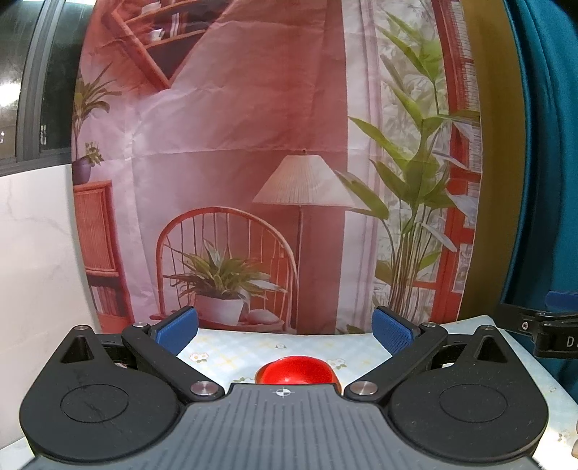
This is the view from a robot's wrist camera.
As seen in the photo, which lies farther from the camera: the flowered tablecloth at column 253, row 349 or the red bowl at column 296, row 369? flowered tablecloth
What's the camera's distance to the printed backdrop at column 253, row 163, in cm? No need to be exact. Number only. 64
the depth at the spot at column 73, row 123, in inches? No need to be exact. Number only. 25
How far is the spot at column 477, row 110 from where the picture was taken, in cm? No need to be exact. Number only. 53
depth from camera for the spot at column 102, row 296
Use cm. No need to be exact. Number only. 78
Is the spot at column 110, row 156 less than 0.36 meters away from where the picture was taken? No.
